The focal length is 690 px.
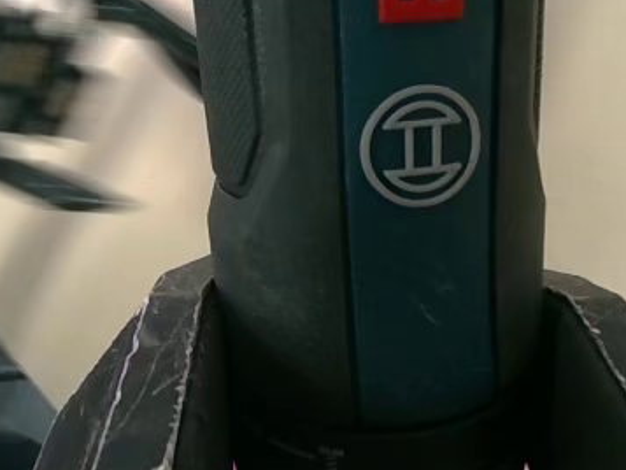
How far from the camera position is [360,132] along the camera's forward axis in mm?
61

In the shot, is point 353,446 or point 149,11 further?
point 149,11

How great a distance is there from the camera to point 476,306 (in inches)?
2.69

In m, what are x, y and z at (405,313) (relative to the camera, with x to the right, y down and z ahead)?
(0.009, 0.007, 0.067)

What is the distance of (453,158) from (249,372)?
3.1 centimetres

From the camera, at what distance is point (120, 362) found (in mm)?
68

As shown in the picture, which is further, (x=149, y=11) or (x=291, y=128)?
(x=149, y=11)

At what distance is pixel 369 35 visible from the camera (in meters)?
0.059

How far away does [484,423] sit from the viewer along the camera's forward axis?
74mm

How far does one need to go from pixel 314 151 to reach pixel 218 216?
1.5cm

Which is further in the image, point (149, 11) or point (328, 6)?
point (149, 11)

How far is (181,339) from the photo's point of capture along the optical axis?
6.9 cm

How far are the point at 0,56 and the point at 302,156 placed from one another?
0.266 meters

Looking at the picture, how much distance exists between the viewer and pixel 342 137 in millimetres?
62

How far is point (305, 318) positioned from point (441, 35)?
2.9cm

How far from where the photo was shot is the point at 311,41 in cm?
6.0

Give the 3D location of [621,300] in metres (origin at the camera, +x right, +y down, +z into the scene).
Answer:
(0.033, 0.007, 0.074)

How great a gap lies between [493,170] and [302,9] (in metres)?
0.023

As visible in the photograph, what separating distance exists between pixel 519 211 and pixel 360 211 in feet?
0.055

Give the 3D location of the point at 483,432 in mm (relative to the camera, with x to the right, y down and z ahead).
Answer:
(18, 21, 74)

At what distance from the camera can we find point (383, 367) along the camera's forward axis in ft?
0.225
